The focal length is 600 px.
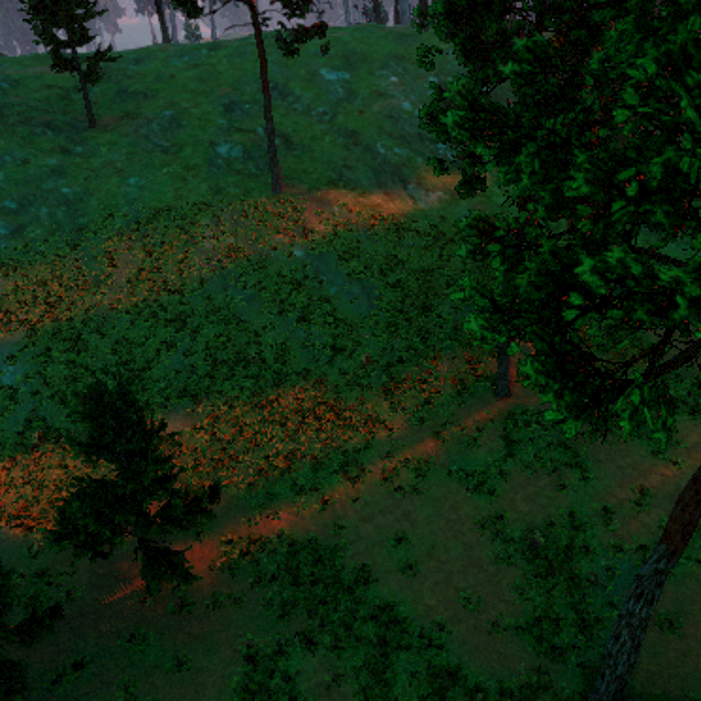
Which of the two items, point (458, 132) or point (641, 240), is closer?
point (458, 132)

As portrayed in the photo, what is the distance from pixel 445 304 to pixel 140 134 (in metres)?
26.5

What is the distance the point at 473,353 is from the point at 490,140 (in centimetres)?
2131

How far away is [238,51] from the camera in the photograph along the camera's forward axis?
53634 mm

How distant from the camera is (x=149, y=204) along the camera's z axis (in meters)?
38.4

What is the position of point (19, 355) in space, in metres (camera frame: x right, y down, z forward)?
(-15.92, 0.11, 30.08)

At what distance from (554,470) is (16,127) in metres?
41.9

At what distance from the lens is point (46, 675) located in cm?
1953

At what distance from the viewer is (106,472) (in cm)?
2675

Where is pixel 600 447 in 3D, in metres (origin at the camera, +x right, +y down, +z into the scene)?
(10.80, 4.10, 25.78)

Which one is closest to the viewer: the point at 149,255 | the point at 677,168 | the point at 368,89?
the point at 677,168

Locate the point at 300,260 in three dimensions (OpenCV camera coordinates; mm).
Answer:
(-2911, -5469, 36053)

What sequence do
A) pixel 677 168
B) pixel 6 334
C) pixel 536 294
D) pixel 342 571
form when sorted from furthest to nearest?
pixel 6 334
pixel 342 571
pixel 536 294
pixel 677 168

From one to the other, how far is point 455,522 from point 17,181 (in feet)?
109

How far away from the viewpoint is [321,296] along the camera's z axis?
34.2 metres

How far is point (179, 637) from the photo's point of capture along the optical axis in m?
20.5

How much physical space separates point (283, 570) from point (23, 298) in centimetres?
2087

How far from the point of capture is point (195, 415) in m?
28.8

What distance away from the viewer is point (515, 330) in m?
7.50

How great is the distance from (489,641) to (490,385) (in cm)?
1219

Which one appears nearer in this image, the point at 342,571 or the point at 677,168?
the point at 677,168

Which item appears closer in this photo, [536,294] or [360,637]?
[536,294]

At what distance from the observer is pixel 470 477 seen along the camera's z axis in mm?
24914
